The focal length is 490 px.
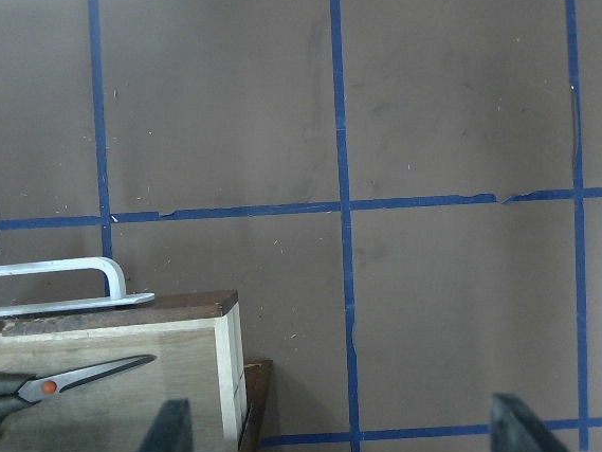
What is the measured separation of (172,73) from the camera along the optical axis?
0.50 metres

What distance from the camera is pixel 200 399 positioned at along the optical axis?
1.233 feet

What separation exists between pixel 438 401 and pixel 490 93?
0.32m

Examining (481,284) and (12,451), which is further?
(481,284)

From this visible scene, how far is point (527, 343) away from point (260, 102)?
0.37 meters

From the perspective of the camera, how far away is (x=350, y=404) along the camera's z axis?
50.8 cm

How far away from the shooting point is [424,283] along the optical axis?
1.657ft

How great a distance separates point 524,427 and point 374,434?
42.1cm

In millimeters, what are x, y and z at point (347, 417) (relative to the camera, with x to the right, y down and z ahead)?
(48, 199, 509)

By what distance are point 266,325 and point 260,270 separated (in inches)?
2.25

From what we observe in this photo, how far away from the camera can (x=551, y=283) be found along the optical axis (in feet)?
1.66

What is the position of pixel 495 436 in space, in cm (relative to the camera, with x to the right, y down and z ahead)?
(5.6, 6.1, 14.1)

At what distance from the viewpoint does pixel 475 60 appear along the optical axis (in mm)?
498

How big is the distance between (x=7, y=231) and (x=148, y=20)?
0.845ft

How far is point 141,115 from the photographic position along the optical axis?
1.633 feet

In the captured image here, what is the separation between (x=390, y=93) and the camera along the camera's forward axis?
0.50 m

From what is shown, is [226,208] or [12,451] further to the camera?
[226,208]

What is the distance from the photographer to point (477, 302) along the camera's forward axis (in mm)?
506

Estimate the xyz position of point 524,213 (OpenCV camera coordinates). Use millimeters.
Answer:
(228, -13, 504)

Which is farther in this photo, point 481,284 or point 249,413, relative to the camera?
point 481,284

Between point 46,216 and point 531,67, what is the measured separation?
516 millimetres
